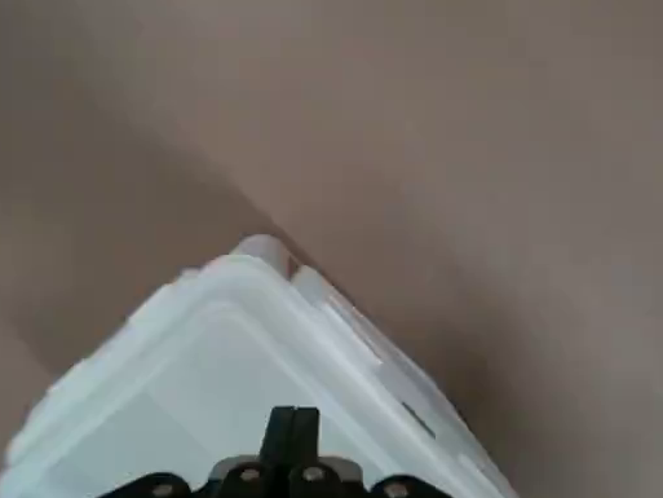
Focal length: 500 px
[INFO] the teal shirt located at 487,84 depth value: teal shirt not visible
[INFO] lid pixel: 230,369
